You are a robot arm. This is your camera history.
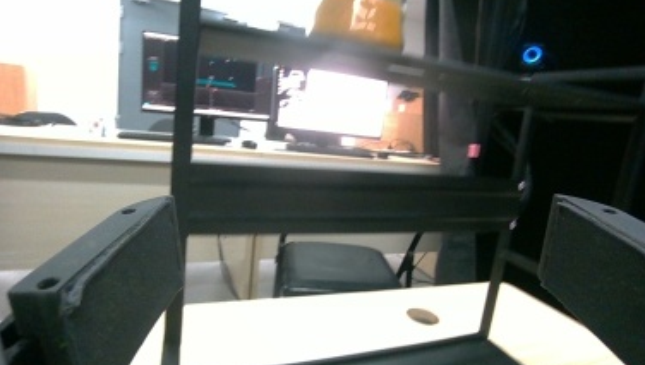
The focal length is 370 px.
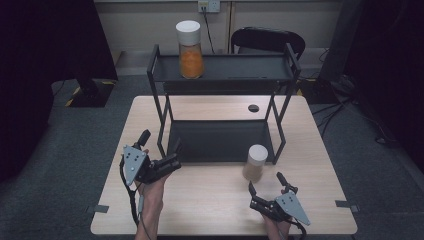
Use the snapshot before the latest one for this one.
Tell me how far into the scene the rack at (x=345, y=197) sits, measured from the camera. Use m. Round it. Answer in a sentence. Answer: The rack at (x=345, y=197) sits about 0.3 m away.
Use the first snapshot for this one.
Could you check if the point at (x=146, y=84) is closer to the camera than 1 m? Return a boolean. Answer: false
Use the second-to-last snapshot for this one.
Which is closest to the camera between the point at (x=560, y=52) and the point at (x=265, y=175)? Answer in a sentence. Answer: It's the point at (x=265, y=175).
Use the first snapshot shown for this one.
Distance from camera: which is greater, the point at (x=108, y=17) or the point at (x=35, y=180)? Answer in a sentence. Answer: The point at (x=108, y=17) is further away.
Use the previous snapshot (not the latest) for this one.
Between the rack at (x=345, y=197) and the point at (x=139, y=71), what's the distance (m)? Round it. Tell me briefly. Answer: Straight line: 3.1 m.
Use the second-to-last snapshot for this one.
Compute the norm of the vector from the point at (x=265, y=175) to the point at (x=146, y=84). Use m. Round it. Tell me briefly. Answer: About 1.6 m apart.
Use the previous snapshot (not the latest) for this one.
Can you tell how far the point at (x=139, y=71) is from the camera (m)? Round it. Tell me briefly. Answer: Roughly 3.0 m from the viewpoint.
